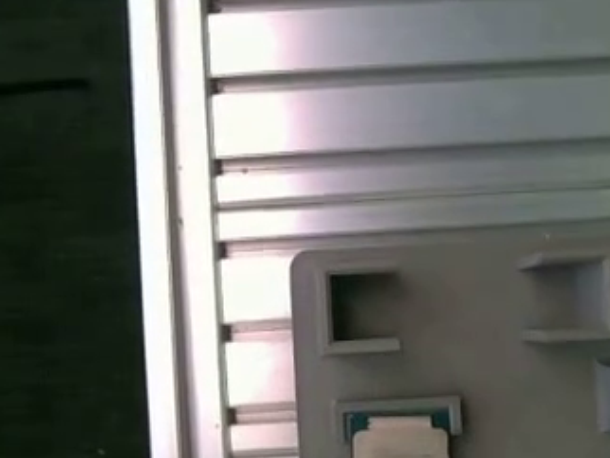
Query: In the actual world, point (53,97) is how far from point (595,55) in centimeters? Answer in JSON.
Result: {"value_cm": 104.8}
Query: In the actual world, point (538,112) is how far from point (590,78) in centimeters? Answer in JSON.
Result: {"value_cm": 3.1}
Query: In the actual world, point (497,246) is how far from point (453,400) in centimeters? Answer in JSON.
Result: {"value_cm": 7.6}
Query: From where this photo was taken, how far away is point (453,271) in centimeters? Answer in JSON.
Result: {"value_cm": 35.2}
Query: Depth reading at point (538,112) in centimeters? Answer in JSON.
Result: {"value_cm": 36.4}
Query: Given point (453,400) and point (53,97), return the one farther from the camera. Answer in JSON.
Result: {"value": "point (53,97)"}
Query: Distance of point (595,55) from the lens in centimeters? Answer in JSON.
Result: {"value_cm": 36.5}
